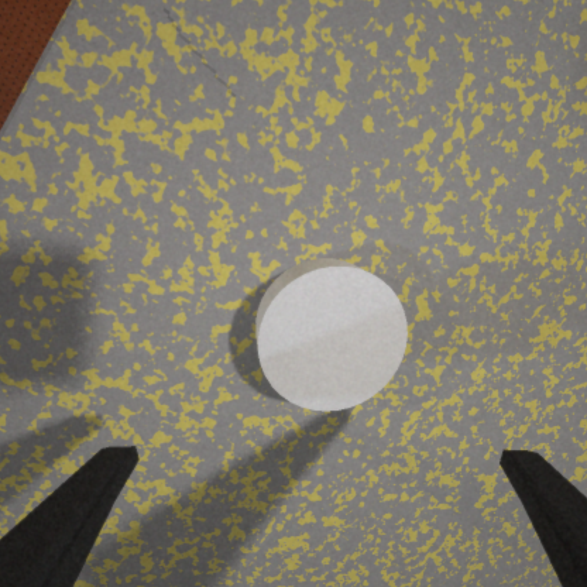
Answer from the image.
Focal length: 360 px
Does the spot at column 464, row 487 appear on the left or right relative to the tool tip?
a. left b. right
b
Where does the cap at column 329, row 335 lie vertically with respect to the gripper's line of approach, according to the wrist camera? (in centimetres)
Up by 1.4 cm
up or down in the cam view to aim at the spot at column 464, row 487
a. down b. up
a
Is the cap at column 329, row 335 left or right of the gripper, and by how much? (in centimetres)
Right by 0.3 cm
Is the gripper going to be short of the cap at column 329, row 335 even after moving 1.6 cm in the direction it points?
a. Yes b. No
a
